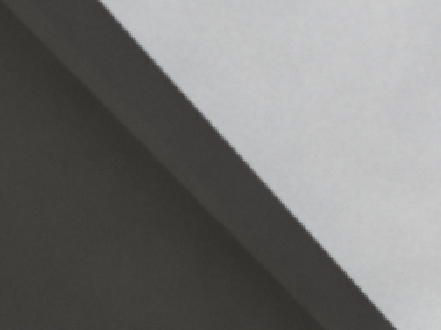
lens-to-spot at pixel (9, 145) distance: 10.3cm
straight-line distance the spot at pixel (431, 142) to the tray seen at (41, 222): 5.8cm
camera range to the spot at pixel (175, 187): 10.3cm
